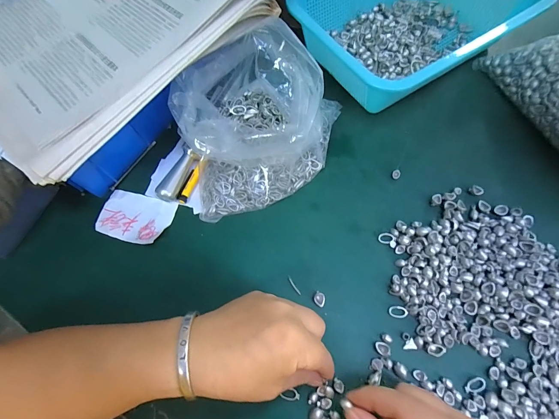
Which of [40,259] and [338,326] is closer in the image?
[338,326]

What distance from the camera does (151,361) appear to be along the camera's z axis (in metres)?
0.20

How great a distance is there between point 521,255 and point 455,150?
5.04 inches

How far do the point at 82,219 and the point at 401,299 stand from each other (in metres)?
0.33

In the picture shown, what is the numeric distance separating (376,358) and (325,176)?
18.1 cm

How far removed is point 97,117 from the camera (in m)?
0.23

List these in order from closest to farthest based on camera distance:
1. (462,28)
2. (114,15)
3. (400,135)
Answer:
(114,15)
(400,135)
(462,28)

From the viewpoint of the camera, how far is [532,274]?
10.62 inches

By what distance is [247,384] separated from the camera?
19.2 cm

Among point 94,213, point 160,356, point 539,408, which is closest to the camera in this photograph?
point 160,356

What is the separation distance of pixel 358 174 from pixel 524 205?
17.1 cm

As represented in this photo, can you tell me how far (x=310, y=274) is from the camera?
0.28 m

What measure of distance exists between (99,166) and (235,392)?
253 mm

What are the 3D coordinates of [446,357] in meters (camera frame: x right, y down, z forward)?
(0.144, 0.128, 0.252)

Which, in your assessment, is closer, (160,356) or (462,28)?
(160,356)

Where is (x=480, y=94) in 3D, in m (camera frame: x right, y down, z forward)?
(0.250, -0.144, 0.364)

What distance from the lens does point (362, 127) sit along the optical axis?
35.2 centimetres

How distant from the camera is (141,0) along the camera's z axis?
280 millimetres

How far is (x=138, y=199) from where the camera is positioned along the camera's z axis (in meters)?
0.32

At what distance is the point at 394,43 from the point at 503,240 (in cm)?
26.9

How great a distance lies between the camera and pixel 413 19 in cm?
40.2

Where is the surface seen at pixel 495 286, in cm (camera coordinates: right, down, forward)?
(19.5, 7.0, 26.5)

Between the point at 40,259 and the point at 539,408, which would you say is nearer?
the point at 539,408
